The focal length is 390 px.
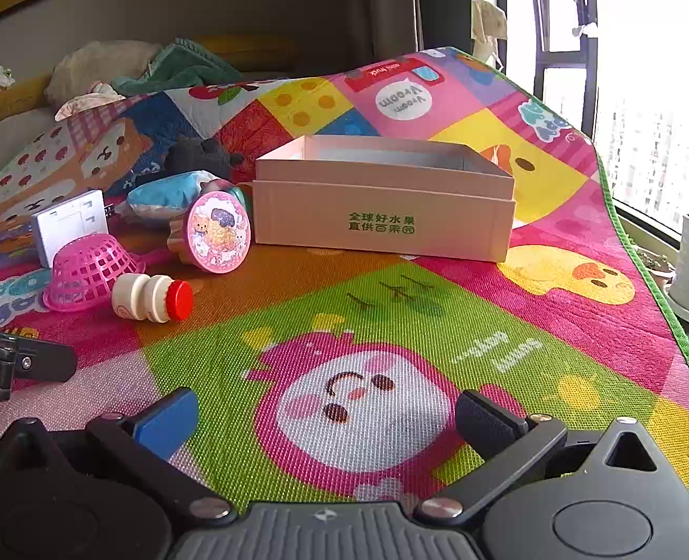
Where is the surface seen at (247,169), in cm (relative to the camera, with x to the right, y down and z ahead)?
(-13.1, -15.2, 51.4)

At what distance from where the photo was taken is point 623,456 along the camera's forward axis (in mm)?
73

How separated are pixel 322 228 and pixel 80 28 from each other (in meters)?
1.468

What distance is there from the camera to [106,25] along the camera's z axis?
1004 mm

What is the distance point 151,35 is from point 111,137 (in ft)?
2.697

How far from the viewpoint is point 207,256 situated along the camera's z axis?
0.246 meters

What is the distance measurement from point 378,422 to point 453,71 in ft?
2.027

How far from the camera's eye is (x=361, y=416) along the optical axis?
0.500 ft

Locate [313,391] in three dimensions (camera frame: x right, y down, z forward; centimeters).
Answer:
(-1.3, 4.8, 16.5)

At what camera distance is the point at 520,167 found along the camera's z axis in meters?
0.504

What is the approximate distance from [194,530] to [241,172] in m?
0.516

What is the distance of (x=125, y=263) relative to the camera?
24.0cm

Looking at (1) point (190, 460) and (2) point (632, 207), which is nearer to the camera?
(1) point (190, 460)

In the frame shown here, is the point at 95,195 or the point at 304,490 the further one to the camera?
the point at 95,195

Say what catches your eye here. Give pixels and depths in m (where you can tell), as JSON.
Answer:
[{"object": "black plush toy", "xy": [201, 154], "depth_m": 0.413}, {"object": "blue packet", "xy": [167, 196], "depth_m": 0.311}, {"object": "box floor", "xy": [389, 156]}]

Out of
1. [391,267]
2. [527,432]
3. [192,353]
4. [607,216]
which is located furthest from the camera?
[607,216]

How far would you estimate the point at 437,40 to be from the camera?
3.169 feet

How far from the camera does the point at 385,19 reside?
2.484 ft
